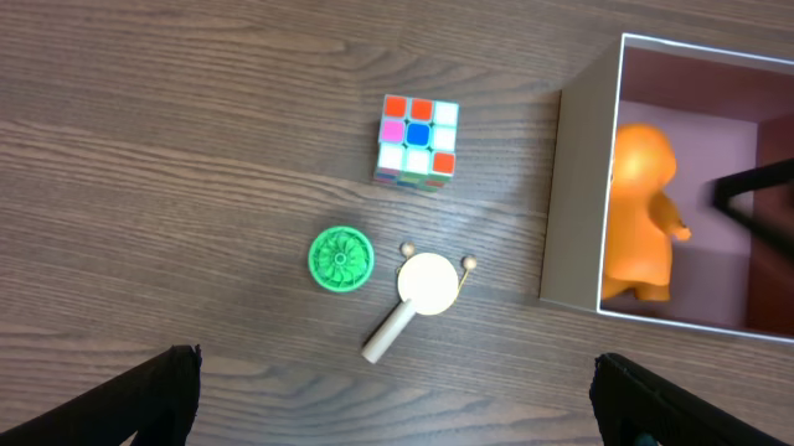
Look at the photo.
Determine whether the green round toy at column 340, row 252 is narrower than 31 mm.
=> no
